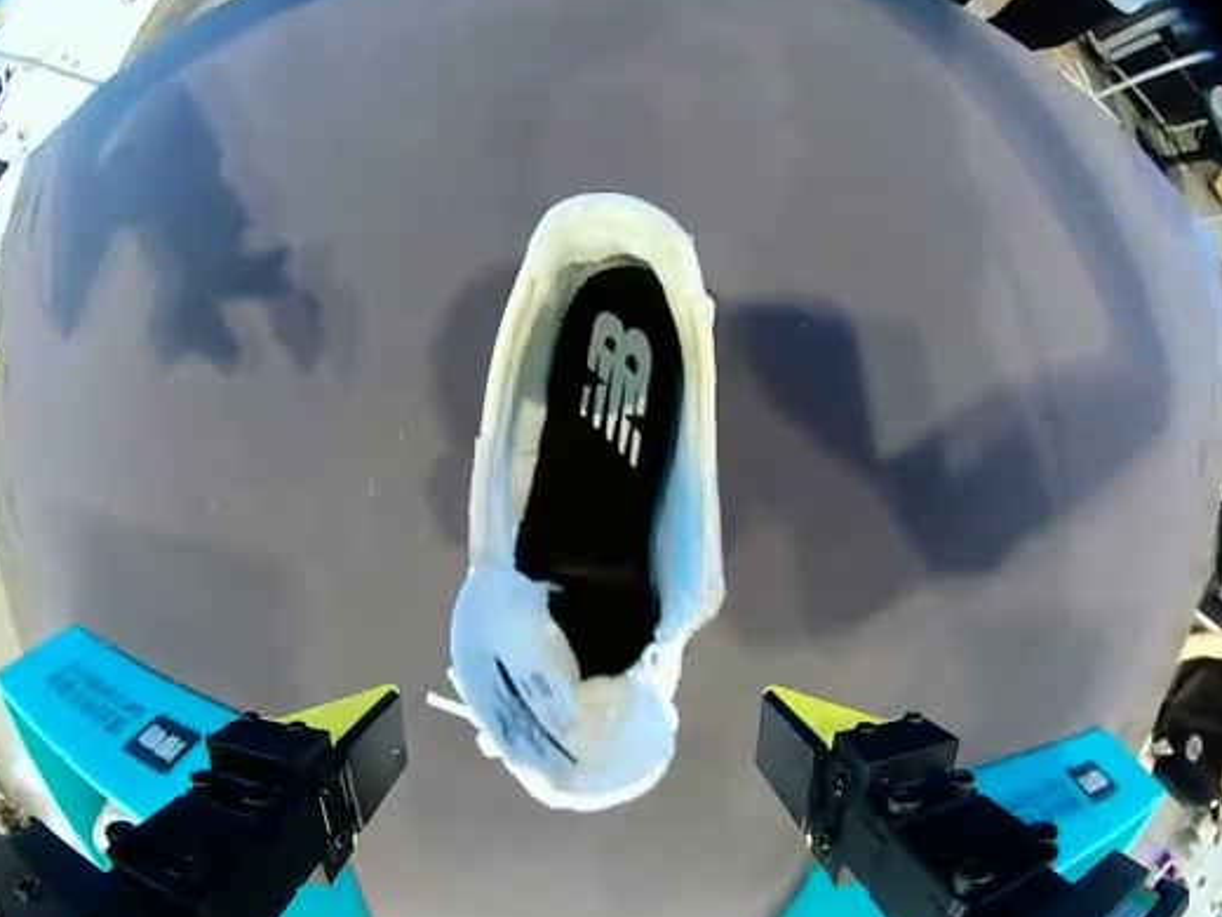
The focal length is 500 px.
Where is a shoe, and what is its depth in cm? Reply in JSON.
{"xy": [595, 537], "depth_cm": 21.7}
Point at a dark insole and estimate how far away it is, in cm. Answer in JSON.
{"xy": [616, 360], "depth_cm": 19.4}
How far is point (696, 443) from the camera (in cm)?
15.1
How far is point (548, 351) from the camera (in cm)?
19.2
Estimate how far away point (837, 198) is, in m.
0.205
